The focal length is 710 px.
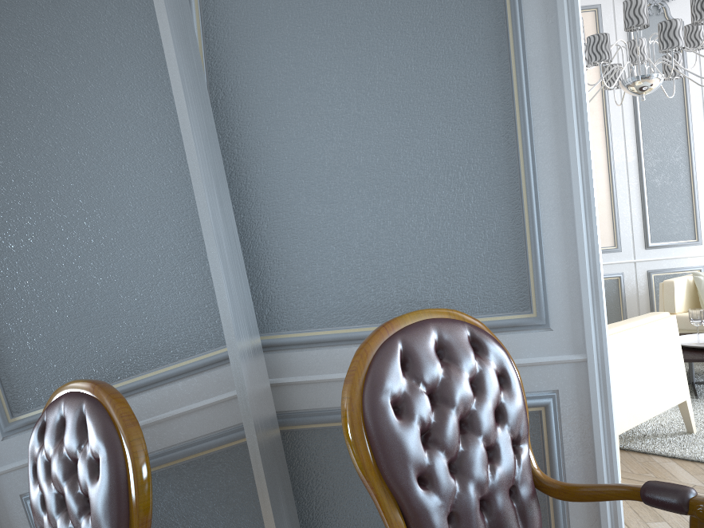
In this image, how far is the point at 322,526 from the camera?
69.5 inches

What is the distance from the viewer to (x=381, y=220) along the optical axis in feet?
5.68

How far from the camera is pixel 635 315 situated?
17.4 feet

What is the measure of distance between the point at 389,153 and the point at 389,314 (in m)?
0.39

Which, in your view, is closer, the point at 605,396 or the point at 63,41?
the point at 63,41

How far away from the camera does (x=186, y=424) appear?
107 cm

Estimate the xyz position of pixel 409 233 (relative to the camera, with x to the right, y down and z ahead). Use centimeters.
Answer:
(14, -8, 173)

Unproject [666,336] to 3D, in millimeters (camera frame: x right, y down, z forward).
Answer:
(1362, 315, 3076)

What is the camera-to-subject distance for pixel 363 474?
1.35 m

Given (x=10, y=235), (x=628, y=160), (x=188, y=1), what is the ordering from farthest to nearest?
(x=628, y=160)
(x=188, y=1)
(x=10, y=235)

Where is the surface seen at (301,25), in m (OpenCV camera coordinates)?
(-0.12, -0.58, 1.72)

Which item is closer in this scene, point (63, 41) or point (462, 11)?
point (63, 41)

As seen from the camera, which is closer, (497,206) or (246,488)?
(246,488)

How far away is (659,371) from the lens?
3.00 meters

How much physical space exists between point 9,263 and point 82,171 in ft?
0.79

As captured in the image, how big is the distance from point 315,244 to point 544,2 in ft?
2.64

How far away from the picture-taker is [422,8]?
5.61ft

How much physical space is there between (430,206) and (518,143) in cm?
26

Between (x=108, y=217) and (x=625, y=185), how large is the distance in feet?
16.3

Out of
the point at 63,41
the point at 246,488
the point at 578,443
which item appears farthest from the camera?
the point at 578,443

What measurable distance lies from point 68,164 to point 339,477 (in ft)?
3.84

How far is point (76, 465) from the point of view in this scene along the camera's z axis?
71 cm

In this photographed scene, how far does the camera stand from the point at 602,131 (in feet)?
17.3
